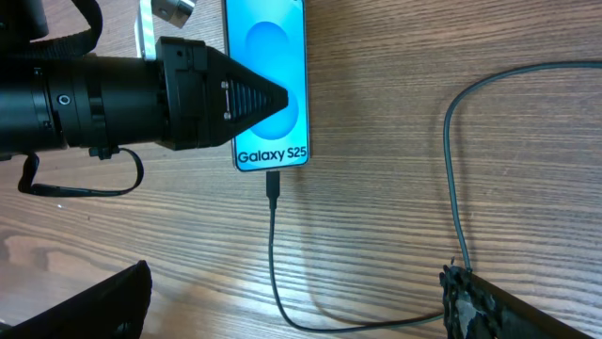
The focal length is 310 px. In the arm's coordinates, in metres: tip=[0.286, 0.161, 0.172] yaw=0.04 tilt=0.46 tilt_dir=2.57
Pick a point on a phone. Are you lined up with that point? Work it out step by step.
Phone: pixel (264, 23)
Going straight down, the gripper lands at: (379, 175)
Error right in the picture ≈ -0.088 m
Error up in the picture ≈ 0.123 m
Picture right, in the arm's axes = (cos(yaw), sin(yaw)) = (cos(0.04), sin(0.04)) = (0.999, 0.040)
Picture up, in the arm's axes = (-sin(yaw), cos(yaw)) = (-0.040, 0.999)
Move = error right * picture right + error up * picture up = -0.088 * (0.999, 0.040) + 0.123 * (-0.040, 0.999) = (-0.093, 0.119) m
Target = tip + move = (0.286, 0.161) + (-0.093, 0.119) = (0.193, 0.280) m
Distance to move = sqrt((-0.093)^2 + 0.119^2) = 0.151 m
Lined up (within 0.02 m)? 0.151 >= 0.02, so no
